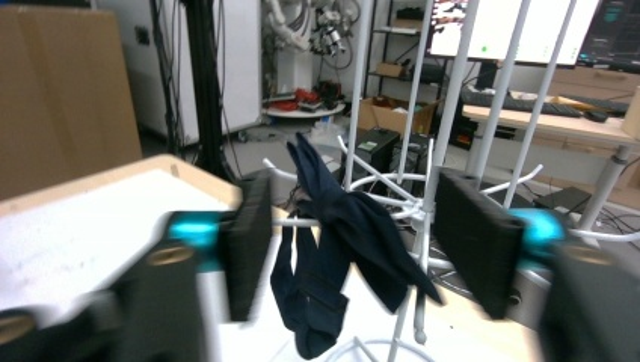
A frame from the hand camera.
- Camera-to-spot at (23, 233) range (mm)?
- 460 mm.
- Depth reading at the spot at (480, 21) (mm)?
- 1384 mm.
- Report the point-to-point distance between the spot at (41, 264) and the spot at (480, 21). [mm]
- 1620 mm.
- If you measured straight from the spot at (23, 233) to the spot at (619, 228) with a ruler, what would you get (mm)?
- 2393 mm.
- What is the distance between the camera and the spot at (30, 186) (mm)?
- 1606 mm.
